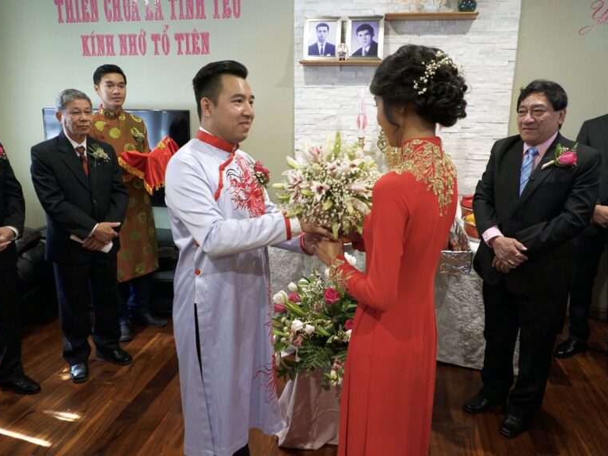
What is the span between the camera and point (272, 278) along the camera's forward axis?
3526 mm

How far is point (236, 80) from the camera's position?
5.51 feet

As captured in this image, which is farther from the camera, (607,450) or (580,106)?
(580,106)

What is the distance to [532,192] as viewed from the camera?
2214 millimetres

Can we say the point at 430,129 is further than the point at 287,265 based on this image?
No

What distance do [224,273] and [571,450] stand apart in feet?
6.67

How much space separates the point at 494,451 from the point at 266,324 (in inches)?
55.5

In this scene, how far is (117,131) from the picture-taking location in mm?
3357

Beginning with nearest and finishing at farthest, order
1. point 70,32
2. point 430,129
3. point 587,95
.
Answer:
point 430,129 < point 587,95 < point 70,32

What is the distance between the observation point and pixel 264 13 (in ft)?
13.1

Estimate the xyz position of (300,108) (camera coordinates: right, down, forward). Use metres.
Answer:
(-0.03, -1.07, 4.03)

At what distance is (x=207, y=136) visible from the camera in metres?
1.73

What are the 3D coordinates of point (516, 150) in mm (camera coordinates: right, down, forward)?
(1113, -404, 2321)

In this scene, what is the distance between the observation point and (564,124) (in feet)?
12.1

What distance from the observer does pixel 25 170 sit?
16.1ft

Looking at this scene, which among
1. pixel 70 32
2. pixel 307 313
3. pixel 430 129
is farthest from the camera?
pixel 70 32

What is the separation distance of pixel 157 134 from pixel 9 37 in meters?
1.87

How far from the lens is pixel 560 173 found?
84.9 inches

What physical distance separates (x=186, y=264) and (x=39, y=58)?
3946 mm

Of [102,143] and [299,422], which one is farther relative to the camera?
[102,143]

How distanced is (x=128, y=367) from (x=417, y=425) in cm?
228

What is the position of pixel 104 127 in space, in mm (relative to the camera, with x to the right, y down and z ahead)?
(-1442, -727, 3318)

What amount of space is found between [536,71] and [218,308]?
3.32 meters
